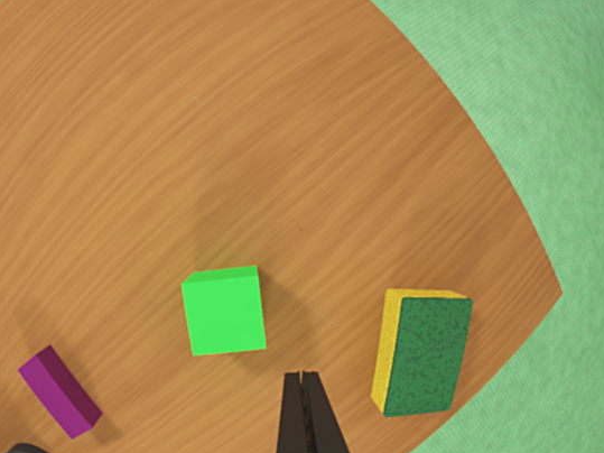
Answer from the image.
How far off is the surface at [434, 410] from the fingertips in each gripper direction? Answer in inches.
5.1 inches to the right, 5.3 inches down, 3.2 inches forward
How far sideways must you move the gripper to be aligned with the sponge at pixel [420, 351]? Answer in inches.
4.2 inches to the right
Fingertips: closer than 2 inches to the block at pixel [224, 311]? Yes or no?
no
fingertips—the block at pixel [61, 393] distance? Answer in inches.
9.4 inches
